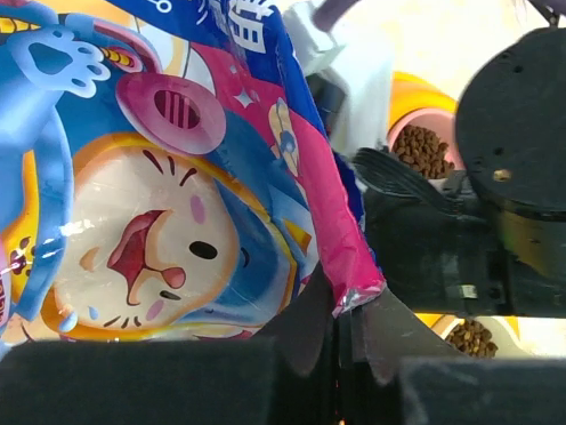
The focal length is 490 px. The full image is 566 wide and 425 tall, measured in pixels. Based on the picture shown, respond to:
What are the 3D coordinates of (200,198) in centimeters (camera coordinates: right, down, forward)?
(-2.8, -0.5, 17.6)

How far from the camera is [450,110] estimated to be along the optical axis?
16.30 inches

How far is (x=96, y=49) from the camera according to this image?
17.1cm

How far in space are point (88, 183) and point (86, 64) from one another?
0.04 metres

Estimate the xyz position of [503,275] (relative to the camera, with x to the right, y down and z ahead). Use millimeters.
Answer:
(87, 25, 186)

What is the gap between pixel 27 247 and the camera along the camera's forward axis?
17.3 centimetres

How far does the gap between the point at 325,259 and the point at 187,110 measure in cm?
8.6

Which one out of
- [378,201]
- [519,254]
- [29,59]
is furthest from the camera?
[378,201]

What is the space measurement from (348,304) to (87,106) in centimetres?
12.1

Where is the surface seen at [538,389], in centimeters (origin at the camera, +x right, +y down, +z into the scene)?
(1.7, 1.2, 3.1)

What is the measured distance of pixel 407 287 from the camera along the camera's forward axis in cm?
20.9

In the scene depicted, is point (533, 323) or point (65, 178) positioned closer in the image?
point (65, 178)

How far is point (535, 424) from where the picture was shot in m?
0.03

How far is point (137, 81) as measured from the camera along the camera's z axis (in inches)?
6.76

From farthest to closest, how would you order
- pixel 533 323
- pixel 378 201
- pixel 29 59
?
pixel 533 323, pixel 378 201, pixel 29 59

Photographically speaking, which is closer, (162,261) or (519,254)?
(519,254)

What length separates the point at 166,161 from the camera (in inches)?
6.96

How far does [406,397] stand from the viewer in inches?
1.26

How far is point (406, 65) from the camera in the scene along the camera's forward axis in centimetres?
45.1

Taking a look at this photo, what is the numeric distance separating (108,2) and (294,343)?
0.448ft

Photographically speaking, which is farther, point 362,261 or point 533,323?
point 533,323

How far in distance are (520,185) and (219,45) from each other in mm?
101
